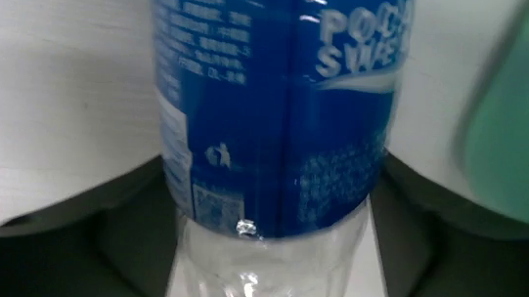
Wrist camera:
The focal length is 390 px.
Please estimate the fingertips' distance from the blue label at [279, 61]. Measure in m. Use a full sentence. Measured at the fingertips, my distance to the blue label at [279, 61] is 0.077m.
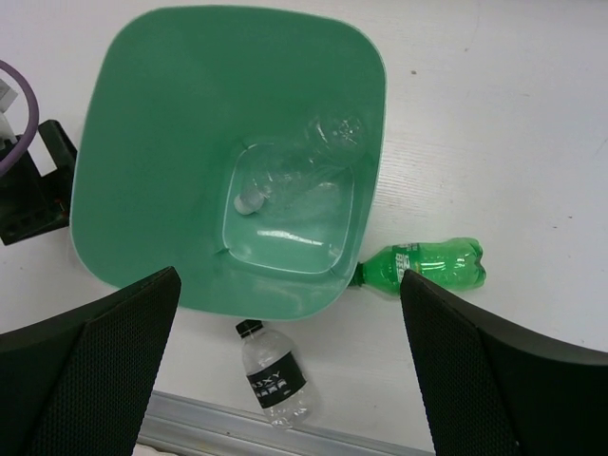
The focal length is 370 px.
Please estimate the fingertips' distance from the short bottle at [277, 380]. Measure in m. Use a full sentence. Measured at the fingertips, my distance to the short bottle at [277, 380] is 0.322m.
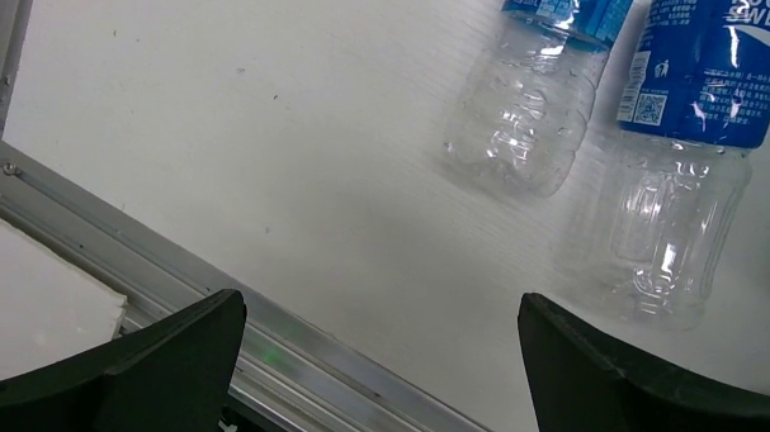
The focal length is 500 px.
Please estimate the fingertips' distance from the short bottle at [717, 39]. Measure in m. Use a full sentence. Measured at the fingertips, my distance to the short bottle at [717, 39] is 0.186m.
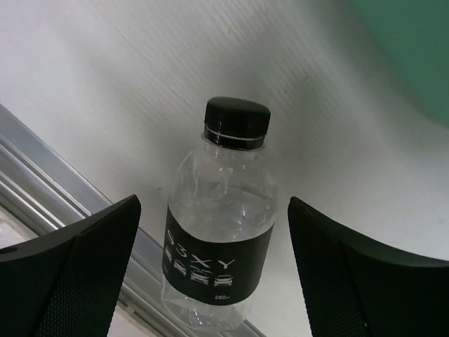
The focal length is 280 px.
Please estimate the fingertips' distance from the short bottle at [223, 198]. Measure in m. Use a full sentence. Measured at the fingertips, my distance to the short bottle at [223, 198] is 0.013m.
